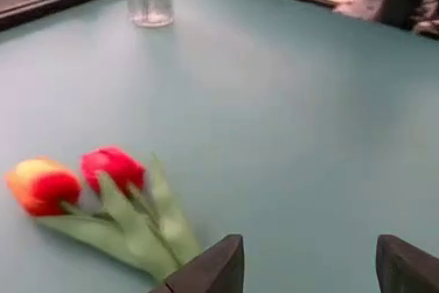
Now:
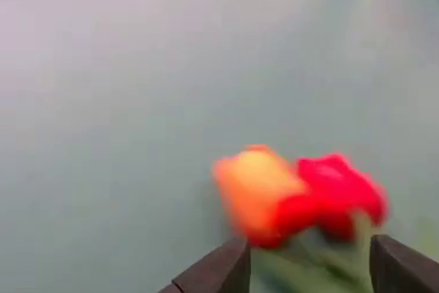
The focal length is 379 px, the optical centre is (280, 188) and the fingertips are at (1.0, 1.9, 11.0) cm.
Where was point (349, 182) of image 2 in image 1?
[113, 161]
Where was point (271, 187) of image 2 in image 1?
[33, 173]
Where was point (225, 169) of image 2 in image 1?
[11, 176]
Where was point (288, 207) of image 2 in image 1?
[42, 184]
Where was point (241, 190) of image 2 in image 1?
[18, 186]
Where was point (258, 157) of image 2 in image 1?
[32, 160]
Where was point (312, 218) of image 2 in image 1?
[70, 185]
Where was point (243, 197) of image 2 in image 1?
[19, 190]
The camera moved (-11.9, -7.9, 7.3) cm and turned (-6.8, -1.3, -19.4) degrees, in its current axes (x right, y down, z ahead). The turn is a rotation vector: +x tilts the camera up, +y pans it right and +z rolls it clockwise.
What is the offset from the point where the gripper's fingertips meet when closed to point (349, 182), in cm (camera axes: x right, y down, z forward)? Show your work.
Match in image 1: (113, 161)
Lens distortion: small
With the camera's turn undone = (113, 161) rotated by (6.8, 1.3, 19.4) degrees = (145, 63)
Shift in x = 145 − 349 = -204 px
Pixels from centre = 145 − 280 = -135 px
Depth = (focal length × move right − pixels from centre × move ahead) / shift = (379 × (-11.9) − (-135) × 7.3) / (-204) = (-4510.1 − (-985.5)) / (-204) = -3524.6 / (-204) = 17.3 cm
Right of the camera = (x − centre x) × depth / focal length = (349 − 280) × 17.3 / 379 = 3.1 cm
Down from the camera = (y − centre y) × depth / focal length = (182 − 188) × 17.3 / 379 = -0.3 cm
Offset = (right, down, depth) − fingertips = (3.1, -0.3, 17.3) − (1.0, 1.9, 11.0) = (2.1, -2.2, 6.3) cm
Between the fingers? no
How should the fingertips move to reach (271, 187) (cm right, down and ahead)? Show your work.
Match in image 1: (33, 173)
Lens distortion: small
With the camera's turn undone = (33, 173) rotated by (6.8, 1.3, 19.4) degrees = (66, 48)
Shift in x = 66 − 271 = -205 px
Pixels from centre = 66 − 280 = -214 px
Depth = (focal length × move right − pixels from centre × move ahead) / shift = (379 × (-11.9) − (-214) × 7.3) / (-205) = (-4510.1 − (-1562.2)) / (-205) = -2947.9 / (-205) = 14.4 cm
Right of the camera = (x − centre x) × depth / focal length = (271 − 280) × 14.4 / 379 = -0.3 cm
Down from the camera = (y − centre y) × depth / focal length = (187 − 188) × 14.4 / 379 = 0.0 cm
Offset = (right, down, depth) − fingertips = (-0.3, 0.0, 14.4) − (1.0, 1.9, 11.0) = (-1.3, -1.9, 3.4) cm
Between the fingers? no
